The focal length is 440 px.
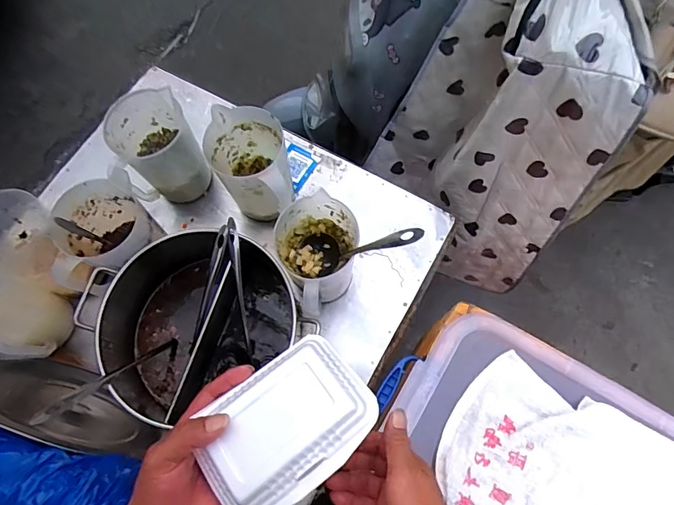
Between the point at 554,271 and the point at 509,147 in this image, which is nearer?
the point at 509,147

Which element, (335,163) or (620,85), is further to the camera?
(335,163)

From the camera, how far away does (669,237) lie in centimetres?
161.5

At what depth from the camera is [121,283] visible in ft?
2.365

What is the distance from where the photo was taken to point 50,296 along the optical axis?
77.9cm

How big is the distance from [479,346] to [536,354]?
0.084 meters

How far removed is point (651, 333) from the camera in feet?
4.832

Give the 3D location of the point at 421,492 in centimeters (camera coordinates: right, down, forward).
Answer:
(7.5, 21.2, 38.8)

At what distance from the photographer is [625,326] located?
1479 millimetres

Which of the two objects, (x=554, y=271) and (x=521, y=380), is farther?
(x=554, y=271)

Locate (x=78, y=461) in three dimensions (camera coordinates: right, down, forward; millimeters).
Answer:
(-281, 228, 480)

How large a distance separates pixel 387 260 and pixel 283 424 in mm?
524

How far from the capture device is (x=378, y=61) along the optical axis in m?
0.986

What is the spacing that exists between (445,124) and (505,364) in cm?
62.5

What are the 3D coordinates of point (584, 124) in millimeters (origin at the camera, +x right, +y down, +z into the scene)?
(412, -213, 727)

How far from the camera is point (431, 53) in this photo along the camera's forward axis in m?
0.882

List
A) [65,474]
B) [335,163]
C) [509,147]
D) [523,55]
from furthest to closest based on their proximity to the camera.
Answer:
[335,163] > [509,147] > [523,55] > [65,474]

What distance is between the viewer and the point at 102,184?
0.756 metres

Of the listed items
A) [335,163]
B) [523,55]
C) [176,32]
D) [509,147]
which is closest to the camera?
[523,55]

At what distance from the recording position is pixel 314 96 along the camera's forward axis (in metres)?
1.254

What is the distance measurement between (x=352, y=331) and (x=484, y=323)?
0.862ft

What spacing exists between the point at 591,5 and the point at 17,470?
943 millimetres

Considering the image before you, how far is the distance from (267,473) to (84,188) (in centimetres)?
57.7
